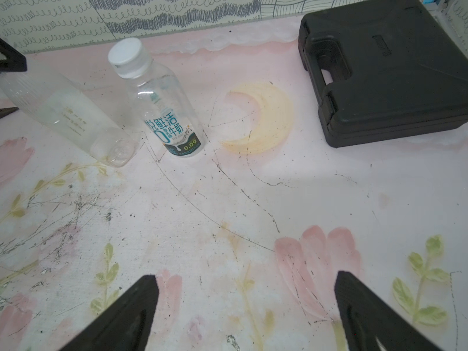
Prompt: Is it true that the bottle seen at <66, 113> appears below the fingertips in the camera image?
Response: No.

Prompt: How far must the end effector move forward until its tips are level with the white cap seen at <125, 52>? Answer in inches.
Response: 6.8 inches.

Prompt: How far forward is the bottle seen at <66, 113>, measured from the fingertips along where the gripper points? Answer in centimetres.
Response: 19.4 centimetres.

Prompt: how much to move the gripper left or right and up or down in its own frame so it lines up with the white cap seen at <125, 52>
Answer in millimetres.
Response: 127 millimetres to the left; 100 millimetres up.

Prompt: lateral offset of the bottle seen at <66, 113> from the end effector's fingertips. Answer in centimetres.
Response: 23.2 centimetres to the left.

